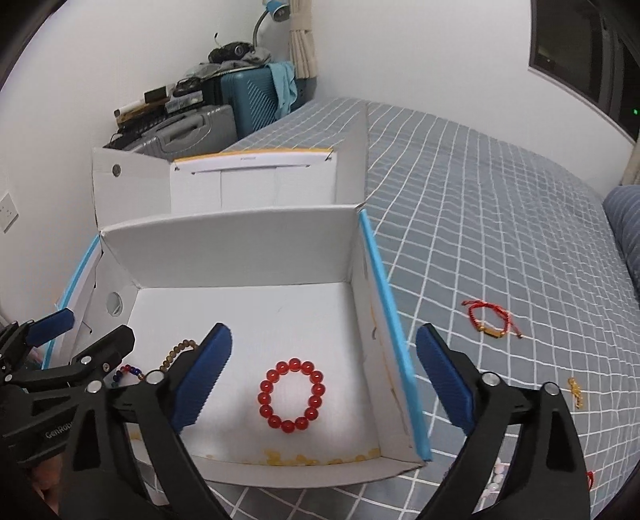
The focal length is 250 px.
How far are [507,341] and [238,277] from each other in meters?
0.371

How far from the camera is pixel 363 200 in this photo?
24.7 cm

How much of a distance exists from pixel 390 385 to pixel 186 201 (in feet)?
1.549

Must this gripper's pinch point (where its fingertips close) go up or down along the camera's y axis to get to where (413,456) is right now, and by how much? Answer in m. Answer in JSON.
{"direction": "down", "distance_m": 0.081}

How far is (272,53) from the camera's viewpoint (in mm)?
830

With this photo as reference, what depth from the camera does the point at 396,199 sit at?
496 mm

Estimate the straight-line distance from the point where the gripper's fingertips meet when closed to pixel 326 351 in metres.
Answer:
0.144

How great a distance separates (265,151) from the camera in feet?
1.412

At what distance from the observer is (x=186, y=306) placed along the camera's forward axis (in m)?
0.288

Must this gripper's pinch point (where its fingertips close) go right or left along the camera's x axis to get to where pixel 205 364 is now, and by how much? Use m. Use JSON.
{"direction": "left", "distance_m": 0.050}

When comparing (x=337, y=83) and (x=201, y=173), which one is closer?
(x=201, y=173)

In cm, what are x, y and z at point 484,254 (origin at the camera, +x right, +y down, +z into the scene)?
(28.6, -1.1, 38.1)

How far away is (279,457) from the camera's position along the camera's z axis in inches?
6.97

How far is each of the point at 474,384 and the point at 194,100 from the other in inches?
37.18

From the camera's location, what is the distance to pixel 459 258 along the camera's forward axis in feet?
1.210

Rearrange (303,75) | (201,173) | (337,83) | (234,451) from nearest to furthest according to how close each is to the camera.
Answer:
(234,451) → (201,173) → (303,75) → (337,83)

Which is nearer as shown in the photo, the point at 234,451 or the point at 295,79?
the point at 234,451

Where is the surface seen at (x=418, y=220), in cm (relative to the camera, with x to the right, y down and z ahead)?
(17.4, -7.6, 44.2)

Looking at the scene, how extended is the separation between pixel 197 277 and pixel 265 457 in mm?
233

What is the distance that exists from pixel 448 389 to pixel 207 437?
239 millimetres

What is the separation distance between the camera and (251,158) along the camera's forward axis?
1.400 ft

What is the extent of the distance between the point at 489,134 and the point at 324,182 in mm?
884

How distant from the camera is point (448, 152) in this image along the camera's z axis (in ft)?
2.279

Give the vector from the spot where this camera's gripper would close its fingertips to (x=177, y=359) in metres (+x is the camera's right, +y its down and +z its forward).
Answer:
(-0.060, 0.002, -0.051)

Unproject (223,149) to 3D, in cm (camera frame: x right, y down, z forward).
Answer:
(-36.4, -39.4, 75.4)

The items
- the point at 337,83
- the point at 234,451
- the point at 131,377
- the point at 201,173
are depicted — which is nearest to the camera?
the point at 234,451

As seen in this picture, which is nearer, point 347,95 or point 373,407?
point 373,407
